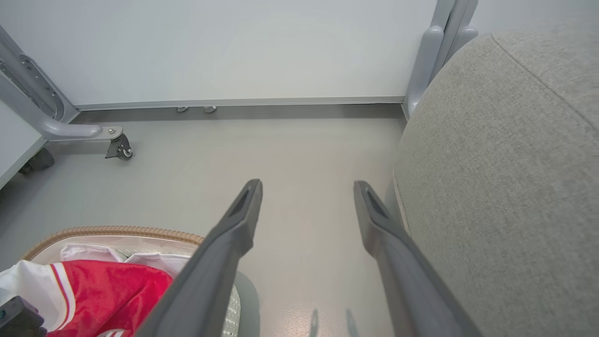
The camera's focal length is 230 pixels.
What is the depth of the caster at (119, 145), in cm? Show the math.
Actual span ≈ 6.3 cm
Opposite edges: (118, 158), (121, 134)
Span in the image = √((121 - 118)² + (158 - 134)²) = 24 px
Distance = focal length · actual span / span in the image = 230 · 6.3 / 24 = 60.4 cm
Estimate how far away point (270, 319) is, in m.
0.37
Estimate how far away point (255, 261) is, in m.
0.43
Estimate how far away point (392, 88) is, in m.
0.57
